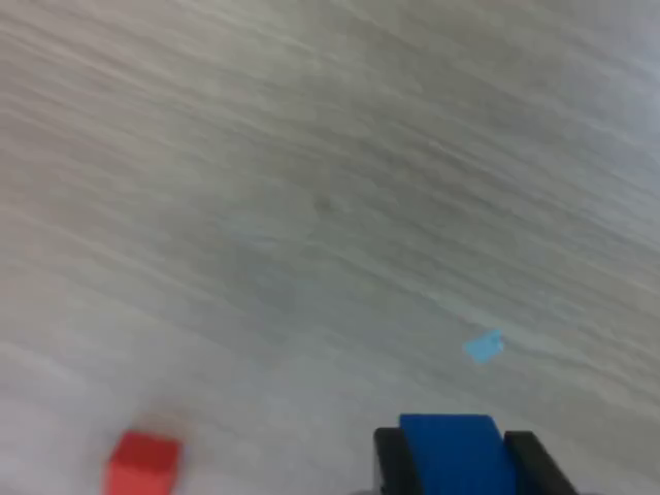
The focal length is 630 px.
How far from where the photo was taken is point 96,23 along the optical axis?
222mm

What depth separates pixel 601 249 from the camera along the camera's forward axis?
0.239m

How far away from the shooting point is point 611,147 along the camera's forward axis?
22.6 centimetres

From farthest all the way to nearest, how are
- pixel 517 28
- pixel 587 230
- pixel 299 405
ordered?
pixel 299 405 > pixel 587 230 > pixel 517 28

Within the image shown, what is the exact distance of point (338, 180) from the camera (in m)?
0.237

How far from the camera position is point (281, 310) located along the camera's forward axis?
258 millimetres

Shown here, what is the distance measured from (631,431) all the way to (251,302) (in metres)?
0.168

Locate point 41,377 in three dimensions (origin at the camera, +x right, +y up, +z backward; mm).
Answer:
(-125, -56, -277)

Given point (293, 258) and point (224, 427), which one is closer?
point (293, 258)

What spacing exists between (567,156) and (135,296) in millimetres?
176

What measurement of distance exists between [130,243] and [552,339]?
0.567 feet

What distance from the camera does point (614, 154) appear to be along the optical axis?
0.227m

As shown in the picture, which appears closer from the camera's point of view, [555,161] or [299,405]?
[555,161]

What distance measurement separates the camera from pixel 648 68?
0.707 ft

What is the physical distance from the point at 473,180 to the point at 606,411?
116 millimetres

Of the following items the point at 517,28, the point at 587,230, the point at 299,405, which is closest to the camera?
the point at 517,28

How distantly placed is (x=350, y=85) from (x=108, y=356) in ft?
0.501

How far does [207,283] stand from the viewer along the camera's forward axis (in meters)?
0.255

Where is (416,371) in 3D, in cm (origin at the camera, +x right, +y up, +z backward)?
(3.6, -5.1, -26.4)

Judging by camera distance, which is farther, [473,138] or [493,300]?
[493,300]

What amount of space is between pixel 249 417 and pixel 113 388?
6.0 cm

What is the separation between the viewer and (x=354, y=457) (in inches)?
11.07

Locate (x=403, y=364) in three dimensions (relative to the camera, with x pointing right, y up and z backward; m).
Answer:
(0.031, -0.048, -0.263)
